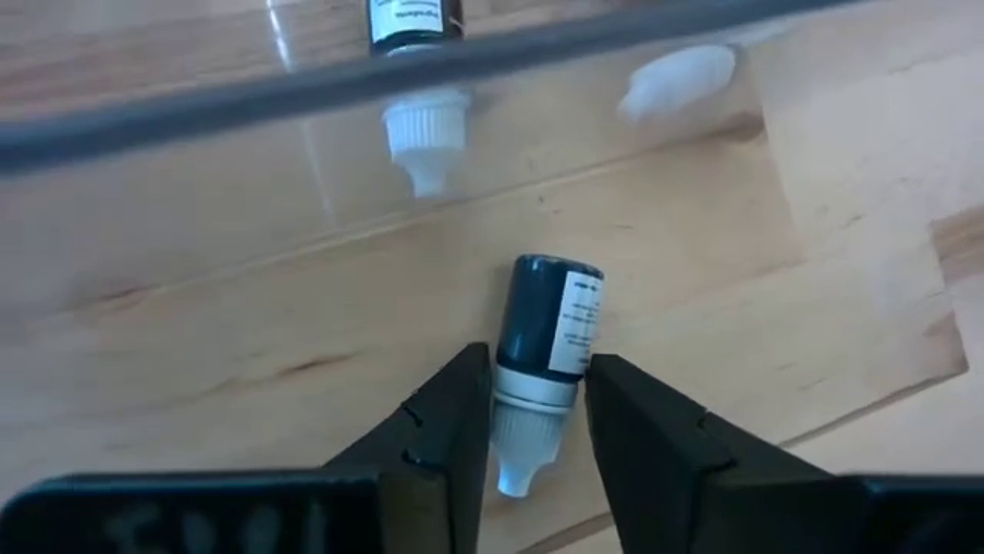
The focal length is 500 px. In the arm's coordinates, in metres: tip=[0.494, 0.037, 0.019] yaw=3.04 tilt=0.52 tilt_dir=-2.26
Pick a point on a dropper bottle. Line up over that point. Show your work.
Dropper bottle: at (555, 287)
Going straight down, the gripper lands at: (542, 368)
Offset right in the picture ≈ -0.004 m
Offset up in the picture ≈ 0.017 m
Picture right, in the arm's axes = (cos(yaw), sin(yaw)) = (cos(3.04), sin(3.04)) = (-0.995, 0.101)
Picture up, in the arm's axes = (-sin(yaw), cos(yaw)) = (-0.101, -0.995)
Move = offset right × picture right + offset up × picture up = -0.004 × (-0.995, 0.101) + 0.017 × (-0.101, -0.995) = (0.002, -0.017) m
New position = tip + move = (0.494, 0.037) + (0.002, -0.017) = (0.496, 0.020) m
Length of the move = √(0.002² + (-0.017)²) = 0.017 m
Already lined up (within 0.02 m)? 0.017 < 0.02, so yes
